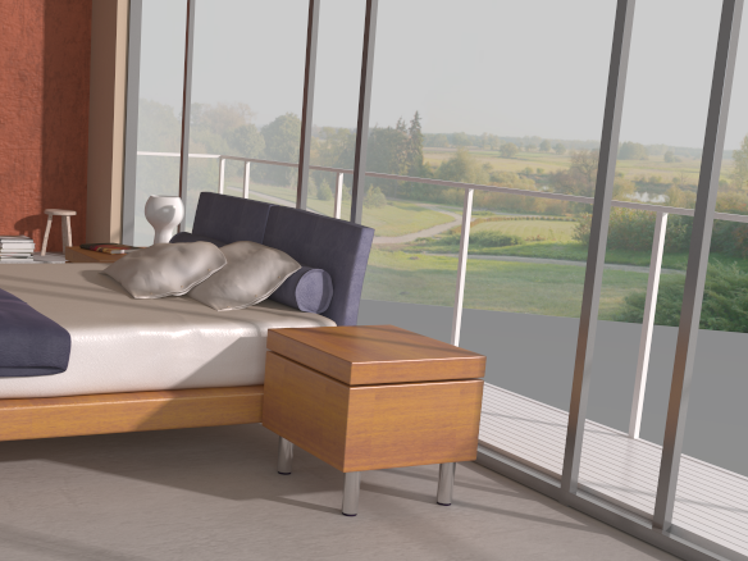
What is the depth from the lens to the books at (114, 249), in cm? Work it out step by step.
Edges: (79, 246), (141, 248)
Real size parallel to the image plane ≈ 36.0 cm
Size in pixels = √((141 − 79)² + (248 − 246)²) = 62 px
Focal length ≈ 1140 px
Distance from the camera = focal length × real size / size in pixels = 1140 × 36.0 / 62 = 661.9 cm
